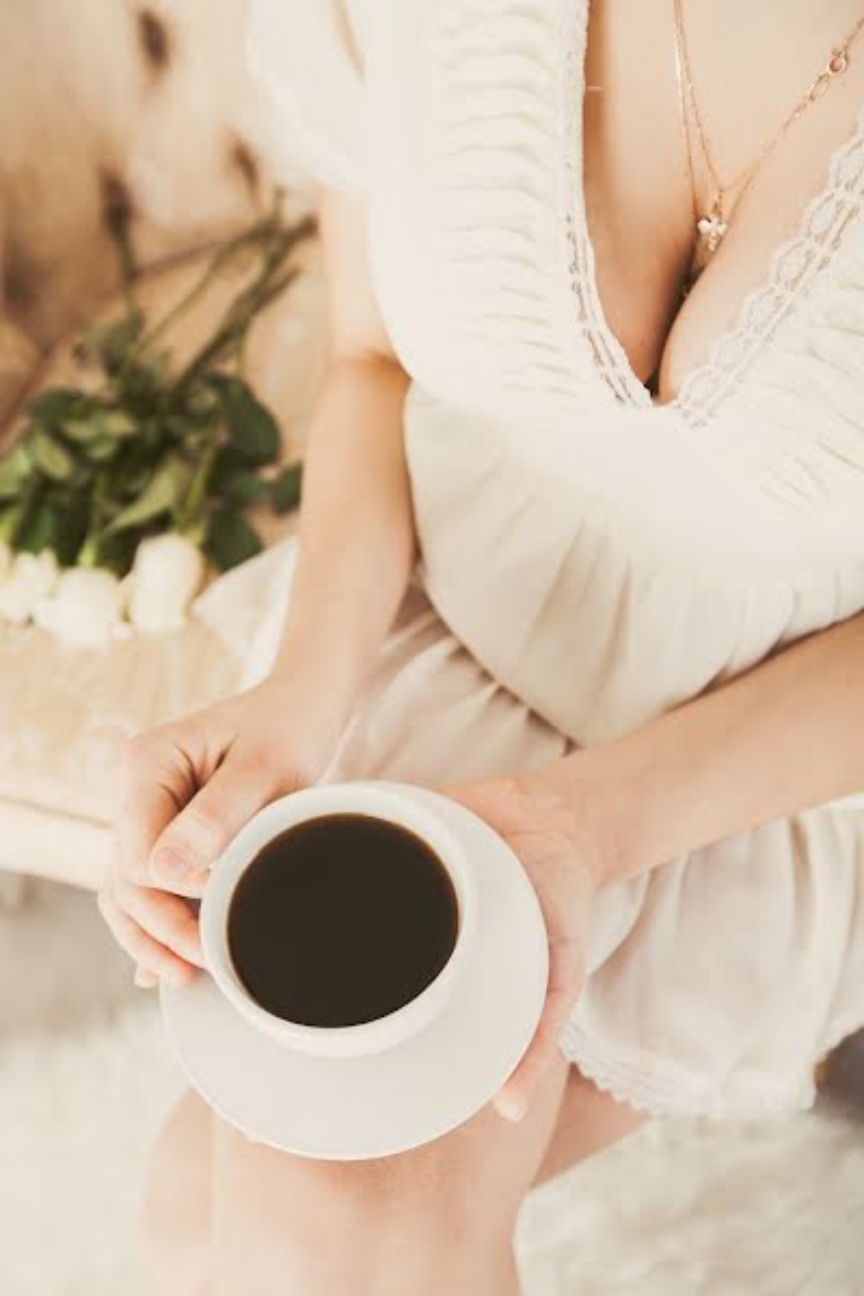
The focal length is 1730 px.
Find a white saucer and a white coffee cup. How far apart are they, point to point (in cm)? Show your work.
White saucer: at (405, 1070), depth ≈ 61.0 cm
White coffee cup: at (303, 813), depth ≈ 63.2 cm
Gap in the image plane ≈ 9.6 cm
Depth gap = 63.2 - 61.0 = 2.2 cm
Distance = sqrt(gap in the image plane^2 + depth gap^2) = sqrt(9.6^2 + 2.2^2) = 9.8 cm
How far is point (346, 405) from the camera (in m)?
0.852
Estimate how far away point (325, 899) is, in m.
0.628
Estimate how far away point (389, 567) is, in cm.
81.9
